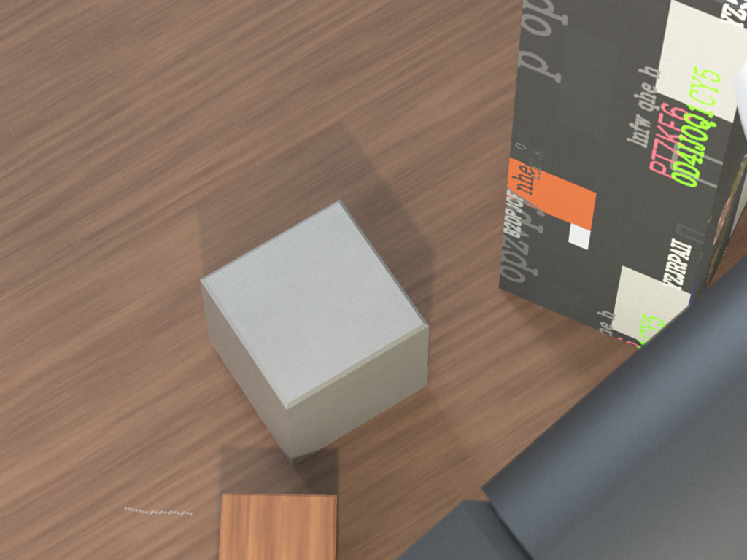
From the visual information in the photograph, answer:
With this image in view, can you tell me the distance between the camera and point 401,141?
838 mm

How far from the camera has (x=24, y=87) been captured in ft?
2.778

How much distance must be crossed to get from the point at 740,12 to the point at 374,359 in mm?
183

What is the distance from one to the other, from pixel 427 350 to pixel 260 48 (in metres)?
0.128

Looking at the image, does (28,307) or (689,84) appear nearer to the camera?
(689,84)

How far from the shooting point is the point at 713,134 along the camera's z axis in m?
0.676

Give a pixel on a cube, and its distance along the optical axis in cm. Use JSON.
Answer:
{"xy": [316, 331], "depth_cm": 76.2}

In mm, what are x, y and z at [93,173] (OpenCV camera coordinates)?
(-85, -33, 835)

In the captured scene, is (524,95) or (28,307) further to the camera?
(28,307)

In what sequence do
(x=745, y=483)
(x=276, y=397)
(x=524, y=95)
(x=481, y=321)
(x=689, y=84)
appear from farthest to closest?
(x=481, y=321) → (x=276, y=397) → (x=524, y=95) → (x=689, y=84) → (x=745, y=483)

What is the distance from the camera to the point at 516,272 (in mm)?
801

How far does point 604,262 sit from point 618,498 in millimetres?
442

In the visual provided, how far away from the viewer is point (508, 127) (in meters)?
0.840

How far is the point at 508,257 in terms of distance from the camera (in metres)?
0.795

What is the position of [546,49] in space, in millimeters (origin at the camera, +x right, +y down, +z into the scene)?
(43, -57, 676)

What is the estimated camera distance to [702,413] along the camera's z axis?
1.078ft

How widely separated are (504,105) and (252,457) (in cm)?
13.8

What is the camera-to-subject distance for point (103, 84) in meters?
0.847
